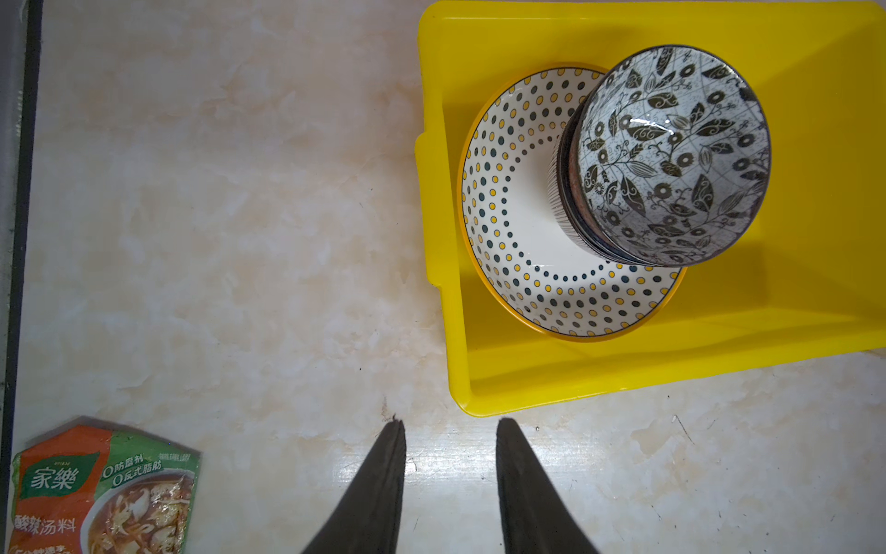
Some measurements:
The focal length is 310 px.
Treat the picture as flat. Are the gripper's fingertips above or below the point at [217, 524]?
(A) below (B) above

(B)

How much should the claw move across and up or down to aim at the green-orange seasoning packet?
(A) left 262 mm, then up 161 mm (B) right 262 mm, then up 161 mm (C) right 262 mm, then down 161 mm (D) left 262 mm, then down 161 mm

(D)

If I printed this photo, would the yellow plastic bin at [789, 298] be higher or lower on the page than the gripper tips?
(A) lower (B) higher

(B)

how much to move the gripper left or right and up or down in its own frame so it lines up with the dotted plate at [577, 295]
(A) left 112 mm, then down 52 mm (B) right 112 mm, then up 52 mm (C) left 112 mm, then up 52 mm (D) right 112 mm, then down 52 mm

(D)

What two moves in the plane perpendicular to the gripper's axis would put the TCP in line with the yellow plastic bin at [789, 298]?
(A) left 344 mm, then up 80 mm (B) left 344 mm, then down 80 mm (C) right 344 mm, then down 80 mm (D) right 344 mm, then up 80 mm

(C)

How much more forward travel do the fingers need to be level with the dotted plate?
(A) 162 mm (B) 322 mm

(A)

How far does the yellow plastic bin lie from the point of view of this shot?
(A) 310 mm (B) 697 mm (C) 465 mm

(A)

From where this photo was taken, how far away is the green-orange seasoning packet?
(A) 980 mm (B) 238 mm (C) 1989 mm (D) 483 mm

(B)

